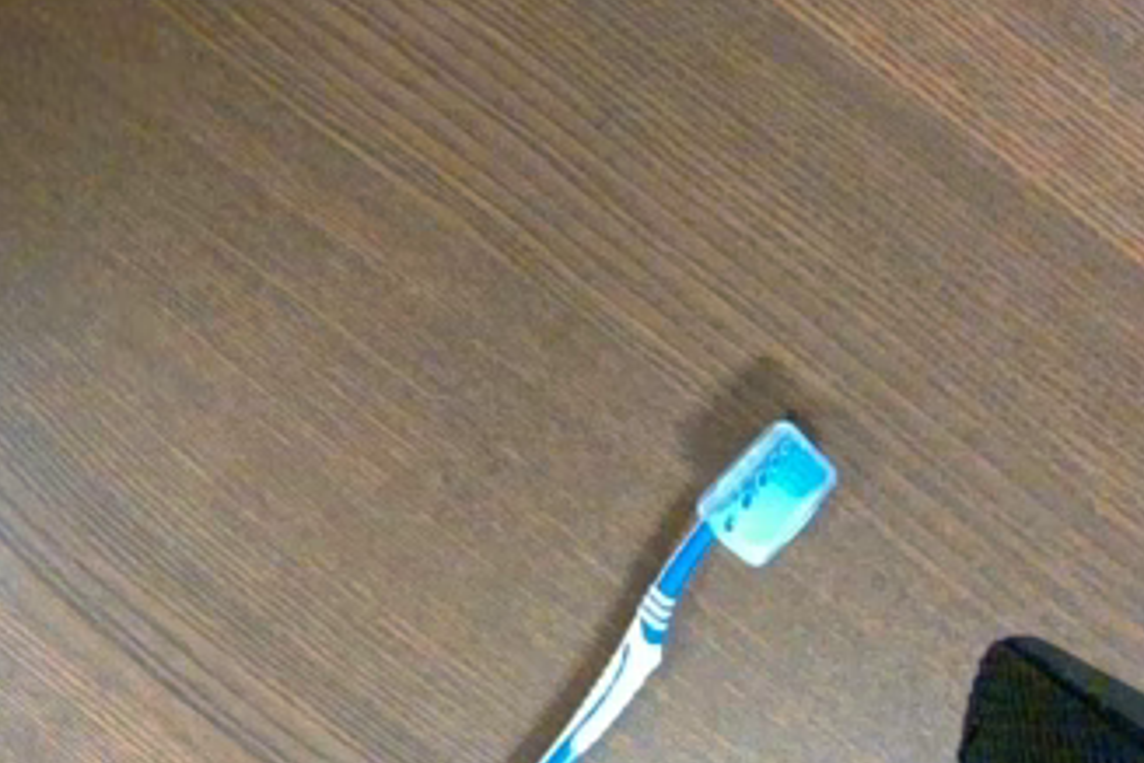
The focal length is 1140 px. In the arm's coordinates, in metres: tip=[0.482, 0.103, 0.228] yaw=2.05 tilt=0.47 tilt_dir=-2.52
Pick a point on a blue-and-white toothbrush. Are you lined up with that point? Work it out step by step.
Blue-and-white toothbrush: at (760, 505)
Going straight down, the gripper lands at: (495, 426)
Offset right in the image ≈ 0.074 m
Offset up in the image ≈ -0.019 m
Image right, in the arm's axes = (cos(yaw), sin(yaw)) = (cos(2.05), sin(2.05)) = (-0.461, 0.887)
Image up, in the arm's axes = (-sin(yaw), cos(yaw)) = (-0.887, -0.461)
Move = offset right · image right + offset up · image up = 0.074 · (-0.461, 0.887) + (-0.019) · (-0.887, -0.461) = (-0.017, 0.074) m
Target = tip + move = (0.482, 0.103) + (-0.017, 0.074) = (0.465, 0.177) m
Distance to move = √((-0.017)² + 0.074²) = 0.076 m
Lined up (within 0.02 m)? 0.076 ≥ 0.02, so no
